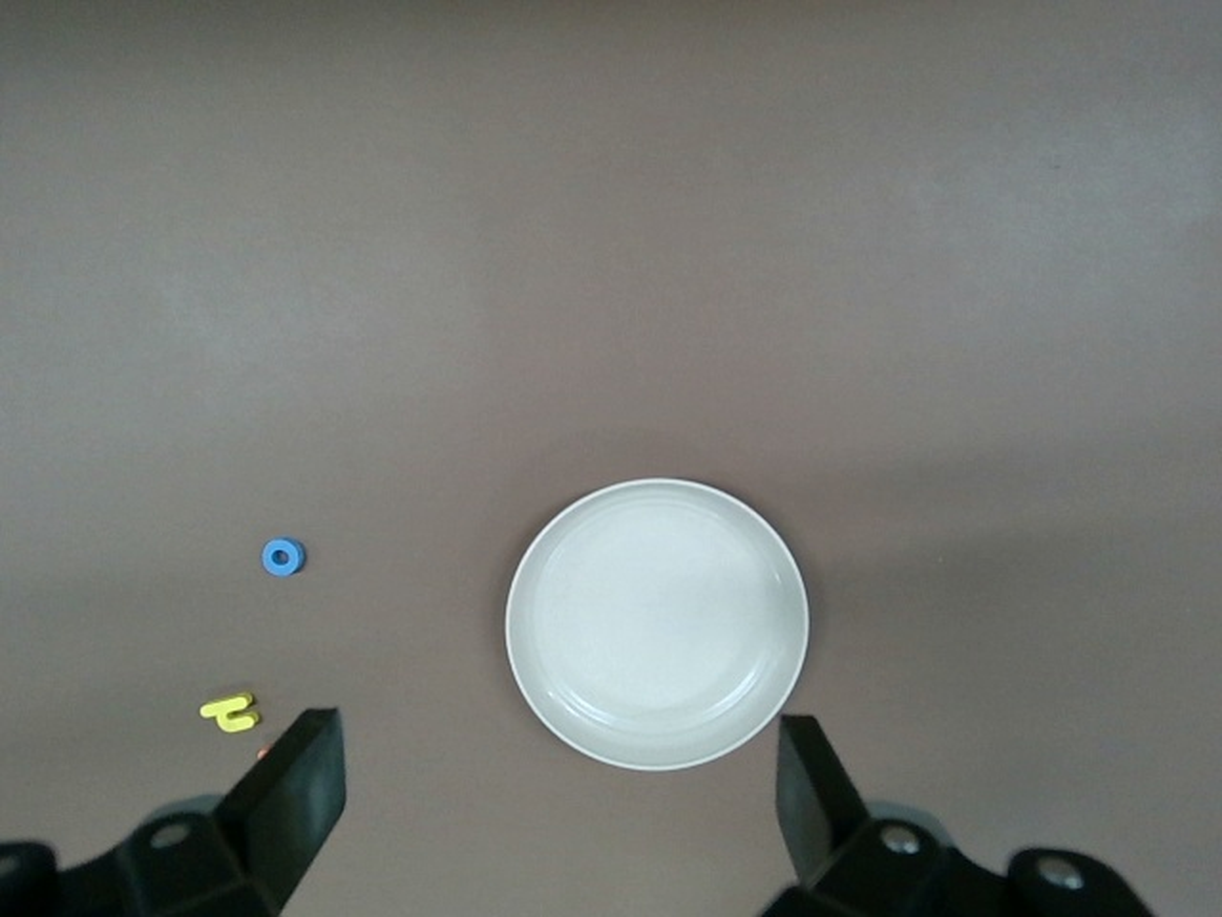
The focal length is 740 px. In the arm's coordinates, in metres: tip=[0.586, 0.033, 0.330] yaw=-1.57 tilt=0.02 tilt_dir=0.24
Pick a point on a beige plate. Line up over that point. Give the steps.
Beige plate: at (657, 621)
Spot straight below the gripper: (596, 504)
Gap right in the picture ≈ 0.040 m
Gap up in the picture ≈ -0.084 m
Picture right, in the arm's axes = (cos(yaw), sin(yaw)) = (cos(-1.57), sin(-1.57)) = (0.001, -1.000)
Picture up, in the arm's axes = (-sin(yaw), cos(yaw)) = (1.000, 0.001)
Move = gap right · picture right + gap up · picture up = 0.040 · (0.001, -1.000) + (-0.084) · (1.000, 0.001) = (-0.084, -0.040) m
New position = tip + move = (0.586, 0.033) + (-0.084, -0.040) = (0.502, -0.007) m
Length of the move = √((-0.084)² + (-0.040)²) = 0.093 m
Lined up to begin with (within 0.02 m)? 0.093 ≥ 0.02, so no
